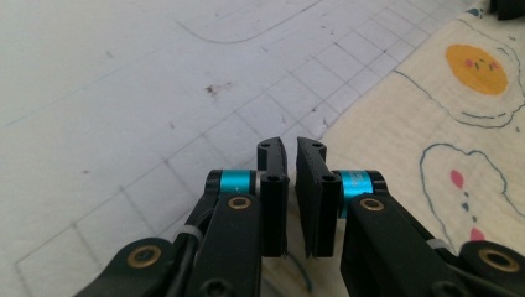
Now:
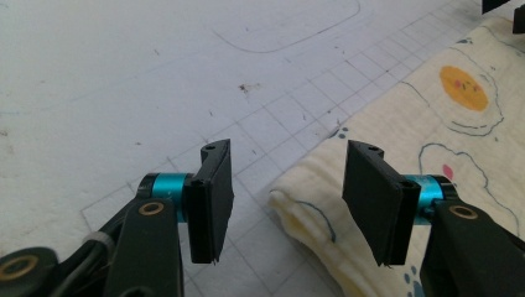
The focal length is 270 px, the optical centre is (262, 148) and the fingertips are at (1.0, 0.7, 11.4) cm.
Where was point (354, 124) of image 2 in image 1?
[344, 124]
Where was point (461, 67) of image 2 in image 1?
[471, 43]
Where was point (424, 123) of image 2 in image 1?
[424, 119]
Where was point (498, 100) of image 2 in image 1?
[520, 78]
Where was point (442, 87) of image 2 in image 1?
[449, 69]
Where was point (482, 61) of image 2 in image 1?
[496, 34]
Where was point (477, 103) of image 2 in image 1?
[494, 85]
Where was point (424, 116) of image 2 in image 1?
[424, 112]
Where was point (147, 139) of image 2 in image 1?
[97, 165]
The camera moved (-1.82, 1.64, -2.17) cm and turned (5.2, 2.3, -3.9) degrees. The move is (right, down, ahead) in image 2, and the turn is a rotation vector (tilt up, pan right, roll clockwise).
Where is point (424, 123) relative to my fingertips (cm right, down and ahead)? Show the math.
Same point in image 1: (424, 119)
Lens distortion: small
With the camera's turn undone = (424, 119) rotated by (-5.2, -2.3, 3.9) degrees = (410, 154)
Parallax in y = 154 - 123 = 31 px
Pixels from centre = 154 - 148 = 6 px
Depth = (focal length * move down - pixels from centre * move ahead) / parallax = (270 * 1.64 - 6 * (-2.17)) / 31 = (442.8 - (-13.02)) / 31 = 455.82 / 31 = 14.7 cm
Right of the camera = (x - centre x) * depth / focal length = (424 - 262) * 14.7 / 270 = 8.8 cm
Down from the camera = (y - centre y) * depth / focal length = (123 - 148) * 14.7 / 270 = -1.4 cm
Offset = (right, down, depth) - fingertips = (8.8, -1.4, 14.7) - (1.0, 0.7, 11.4) = (7.8, -2.1, 3.3) cm
Would closing now pinch that exact spot? no
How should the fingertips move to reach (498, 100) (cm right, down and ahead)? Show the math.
Same point in image 1: (520, 78)
Lens distortion: small
With the camera's turn undone = (520, 78) rotated by (-5.2, -2.3, 3.9) degrees = (499, 122)
Parallax in y = 122 - 100 = 22 px
Pixels from centre = 122 - 148 = -26 px
Depth = (focal length * move down - pixels from centre * move ahead) / parallax = (270 * 1.64 - (-26) * (-2.17)) / 22 = (442.8 - 56.42) / 22 = 386.38 / 22 = 17.6 cm
Right of the camera ~ 15.6 cm
Down from the camera ~ -3.2 cm
Offset = (right, down, depth) - fingertips = (15.6, -3.2, 17.6) - (1.0, 0.7, 11.4) = (14.6, -3.9, 6.2) cm
Would closing now pinch that exact spot? no
